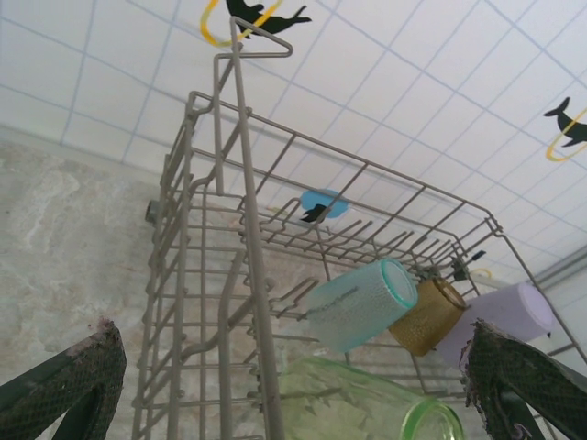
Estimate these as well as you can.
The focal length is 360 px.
<question>What's the depth of the spot at pixel [184, 208] in this frame?
Options: 67 mm | 103 mm | 248 mm | 160 mm</question>
<answer>248 mm</answer>
<question>From where this photo was taken, how far away is the spot at pixel [384, 350]?
Options: 844 mm | 1454 mm | 491 mm | 285 mm</question>
<answer>491 mm</answer>
<question>In this picture, how far from the camera is the spot at pixel [204, 417]?
Options: 320 mm | 81 mm | 161 mm | 41 mm</question>
<answer>320 mm</answer>
<question>What distance is the spot at pixel [271, 46] from the camera at?
Options: 692 mm | 139 mm | 238 mm | 406 mm</question>
<answer>406 mm</answer>
<question>Estimate how far the spot at pixel [271, 46] lies from the spot at pixel [384, 350] in the physical scene.
Options: 900 mm | 413 mm</question>
<answer>413 mm</answer>
<question>Give me the depth of the spot at pixel [496, 309].
Options: 1042 mm | 1626 mm | 668 mm | 428 mm</question>
<answer>428 mm</answer>
